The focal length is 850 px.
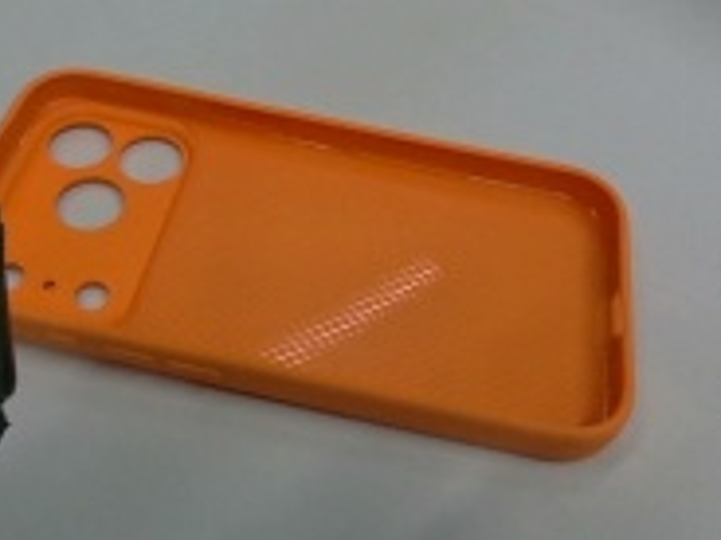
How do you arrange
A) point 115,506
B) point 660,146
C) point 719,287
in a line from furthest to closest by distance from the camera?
1. point 660,146
2. point 719,287
3. point 115,506

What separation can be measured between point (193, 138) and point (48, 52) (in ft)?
0.189

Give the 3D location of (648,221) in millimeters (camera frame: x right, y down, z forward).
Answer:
(72, -13, 219)

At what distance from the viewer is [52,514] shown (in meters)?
0.161

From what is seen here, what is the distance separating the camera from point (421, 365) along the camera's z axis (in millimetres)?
187

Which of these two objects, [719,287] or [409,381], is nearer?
[409,381]

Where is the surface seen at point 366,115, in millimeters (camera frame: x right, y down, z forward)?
(1, -42, 232)

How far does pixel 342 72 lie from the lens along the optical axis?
0.242 m

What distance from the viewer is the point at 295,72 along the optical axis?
240mm

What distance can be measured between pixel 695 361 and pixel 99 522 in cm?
13.1

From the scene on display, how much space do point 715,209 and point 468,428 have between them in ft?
0.316

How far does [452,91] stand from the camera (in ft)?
0.791

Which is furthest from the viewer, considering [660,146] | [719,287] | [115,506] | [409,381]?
[660,146]

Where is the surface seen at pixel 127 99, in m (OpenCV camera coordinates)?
(-0.062, -0.045, 0.219)

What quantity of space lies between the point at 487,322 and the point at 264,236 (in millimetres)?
55

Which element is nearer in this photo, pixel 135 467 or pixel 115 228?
pixel 135 467

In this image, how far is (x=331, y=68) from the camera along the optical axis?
243mm

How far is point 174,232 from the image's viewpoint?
201mm

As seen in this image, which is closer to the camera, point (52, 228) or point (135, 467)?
point (135, 467)

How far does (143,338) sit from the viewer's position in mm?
174

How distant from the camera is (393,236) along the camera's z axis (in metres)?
0.206

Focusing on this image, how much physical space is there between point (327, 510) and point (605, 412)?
0.204 ft

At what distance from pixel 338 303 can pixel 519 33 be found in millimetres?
116
